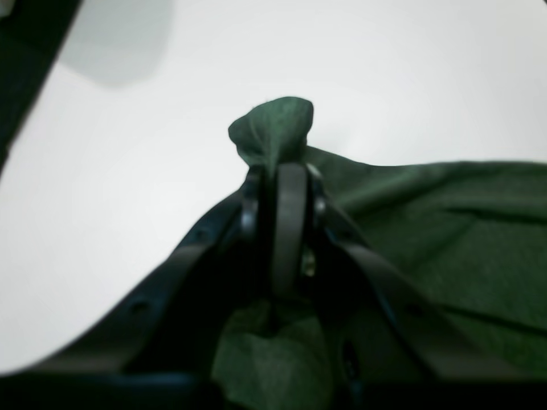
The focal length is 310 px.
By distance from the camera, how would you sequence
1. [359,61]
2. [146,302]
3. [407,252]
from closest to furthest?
1. [146,302]
2. [407,252]
3. [359,61]

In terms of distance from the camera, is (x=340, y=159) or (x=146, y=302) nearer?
(x=146, y=302)

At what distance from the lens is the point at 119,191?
0.215m

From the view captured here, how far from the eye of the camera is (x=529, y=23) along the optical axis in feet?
0.858

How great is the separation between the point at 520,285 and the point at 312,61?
0.699ft

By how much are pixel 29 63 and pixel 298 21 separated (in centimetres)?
22.2

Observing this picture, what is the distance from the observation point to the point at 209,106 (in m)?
0.237

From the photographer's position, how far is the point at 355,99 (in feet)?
0.776

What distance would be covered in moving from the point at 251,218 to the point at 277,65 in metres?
0.194

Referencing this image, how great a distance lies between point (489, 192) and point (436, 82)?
0.102 meters

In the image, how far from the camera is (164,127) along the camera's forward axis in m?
0.232

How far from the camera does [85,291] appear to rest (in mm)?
193

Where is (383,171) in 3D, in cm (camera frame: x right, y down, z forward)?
(7.2, -2.2, 20.0)

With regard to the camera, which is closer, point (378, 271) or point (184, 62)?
point (378, 271)

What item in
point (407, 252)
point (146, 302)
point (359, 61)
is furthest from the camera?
point (359, 61)

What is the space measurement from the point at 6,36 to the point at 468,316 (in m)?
0.401

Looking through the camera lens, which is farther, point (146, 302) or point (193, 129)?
point (193, 129)

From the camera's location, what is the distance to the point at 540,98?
0.234m

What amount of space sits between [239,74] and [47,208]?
0.167 metres

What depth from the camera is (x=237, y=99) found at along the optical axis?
0.784 ft

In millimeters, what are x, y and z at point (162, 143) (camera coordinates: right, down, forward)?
(-80, -44, 227)

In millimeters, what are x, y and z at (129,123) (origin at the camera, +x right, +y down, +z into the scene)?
(-106, -61, 234)

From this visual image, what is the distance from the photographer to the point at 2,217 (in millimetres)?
211
